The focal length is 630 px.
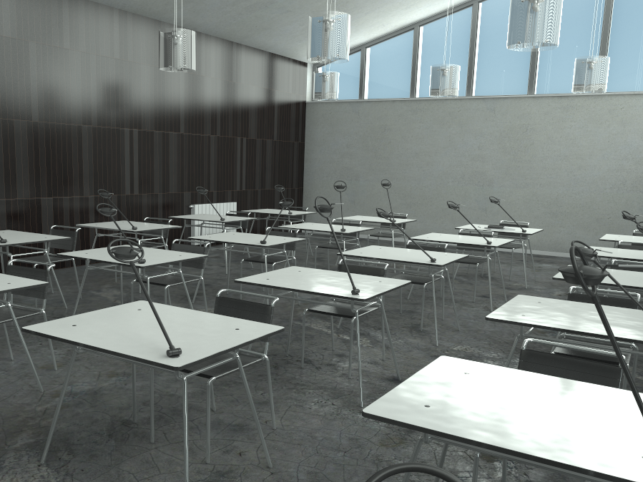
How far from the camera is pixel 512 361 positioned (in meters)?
4.61

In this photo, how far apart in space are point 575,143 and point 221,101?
5.58 m

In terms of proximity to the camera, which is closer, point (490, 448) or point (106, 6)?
point (490, 448)

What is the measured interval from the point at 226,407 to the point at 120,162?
5.62m

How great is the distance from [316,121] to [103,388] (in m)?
9.09

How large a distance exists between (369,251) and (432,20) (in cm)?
719

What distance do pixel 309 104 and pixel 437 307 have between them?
698cm

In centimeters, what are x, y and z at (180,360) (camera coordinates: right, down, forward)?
(-52, 44, 232)

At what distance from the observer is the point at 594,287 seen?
164 centimetres

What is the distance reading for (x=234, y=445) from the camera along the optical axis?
3102 millimetres

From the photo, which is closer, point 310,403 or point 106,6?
point 310,403

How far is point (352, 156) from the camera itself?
468 inches

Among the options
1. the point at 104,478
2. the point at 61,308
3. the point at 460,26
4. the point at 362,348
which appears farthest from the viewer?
the point at 460,26

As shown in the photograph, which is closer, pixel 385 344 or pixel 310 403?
pixel 310 403

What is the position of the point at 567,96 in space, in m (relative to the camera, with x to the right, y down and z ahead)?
(3.82, -2.24, 9.98)

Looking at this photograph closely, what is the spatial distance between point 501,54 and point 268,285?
8366 mm

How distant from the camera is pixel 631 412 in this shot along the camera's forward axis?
77.6 inches

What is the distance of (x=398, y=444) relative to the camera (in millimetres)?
3186

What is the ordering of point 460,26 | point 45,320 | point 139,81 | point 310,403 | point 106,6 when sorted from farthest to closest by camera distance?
1. point 460,26
2. point 139,81
3. point 106,6
4. point 45,320
5. point 310,403

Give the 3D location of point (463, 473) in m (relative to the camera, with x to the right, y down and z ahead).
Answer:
(0.65, 1.07, 2.92)

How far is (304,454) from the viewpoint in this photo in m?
3.04

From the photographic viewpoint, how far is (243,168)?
35.2 feet

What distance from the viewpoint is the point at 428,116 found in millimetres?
11111
